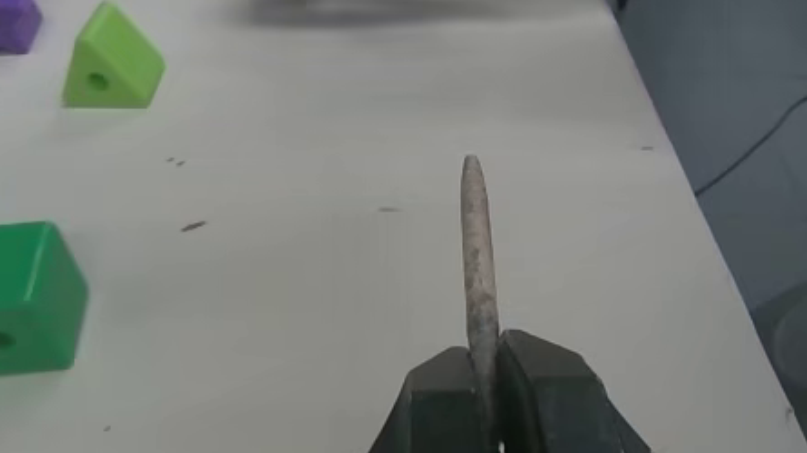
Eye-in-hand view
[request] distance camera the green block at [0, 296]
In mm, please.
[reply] 174 millimeters or so.
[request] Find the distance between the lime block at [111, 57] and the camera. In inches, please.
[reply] Roughly 10.2 inches.
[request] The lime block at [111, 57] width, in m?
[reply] Looks like 0.035 meters.
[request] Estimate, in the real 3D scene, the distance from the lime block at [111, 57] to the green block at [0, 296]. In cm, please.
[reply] 12.2 centimeters
